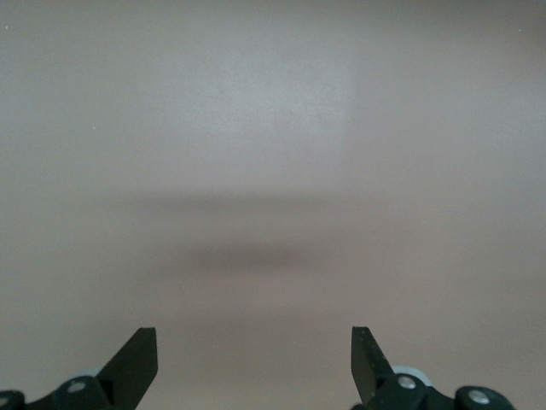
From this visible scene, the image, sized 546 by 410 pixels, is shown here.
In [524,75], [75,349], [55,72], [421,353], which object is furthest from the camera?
[421,353]

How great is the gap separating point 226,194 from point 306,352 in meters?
0.318

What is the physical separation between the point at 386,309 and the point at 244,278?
259mm

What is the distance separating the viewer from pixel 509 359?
625 millimetres

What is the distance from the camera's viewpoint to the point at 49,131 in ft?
1.622

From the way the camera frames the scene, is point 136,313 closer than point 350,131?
No

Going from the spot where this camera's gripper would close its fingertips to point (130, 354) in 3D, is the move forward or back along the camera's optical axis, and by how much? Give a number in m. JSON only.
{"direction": "back", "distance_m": 0.038}

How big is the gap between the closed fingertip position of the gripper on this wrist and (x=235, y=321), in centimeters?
43.3

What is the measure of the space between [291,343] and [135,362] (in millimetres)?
500

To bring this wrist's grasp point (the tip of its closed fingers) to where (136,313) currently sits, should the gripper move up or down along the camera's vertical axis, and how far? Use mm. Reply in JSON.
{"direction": "down", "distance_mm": 115}

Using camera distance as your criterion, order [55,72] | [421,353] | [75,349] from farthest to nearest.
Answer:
[421,353] > [75,349] > [55,72]

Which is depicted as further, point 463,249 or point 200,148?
point 463,249

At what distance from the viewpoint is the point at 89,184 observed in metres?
0.514

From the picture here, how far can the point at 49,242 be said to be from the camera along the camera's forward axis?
0.526 metres

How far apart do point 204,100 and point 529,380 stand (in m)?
0.791

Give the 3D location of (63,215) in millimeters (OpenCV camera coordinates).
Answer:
(-336, 11, 520)

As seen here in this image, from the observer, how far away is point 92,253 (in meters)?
0.535

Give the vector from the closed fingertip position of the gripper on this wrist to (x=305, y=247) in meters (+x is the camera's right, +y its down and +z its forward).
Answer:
(0.061, 0.002, 0.391)

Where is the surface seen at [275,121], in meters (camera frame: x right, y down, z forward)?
(-0.001, -0.135, 0.514)

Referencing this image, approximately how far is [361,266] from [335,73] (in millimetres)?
317

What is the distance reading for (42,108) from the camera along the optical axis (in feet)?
1.600

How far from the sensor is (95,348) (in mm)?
565

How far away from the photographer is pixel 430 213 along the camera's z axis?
0.559m

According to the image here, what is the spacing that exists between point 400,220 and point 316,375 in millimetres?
319

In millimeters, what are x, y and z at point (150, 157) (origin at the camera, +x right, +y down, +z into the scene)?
(-194, -79, 512)

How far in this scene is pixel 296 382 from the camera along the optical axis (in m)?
0.603
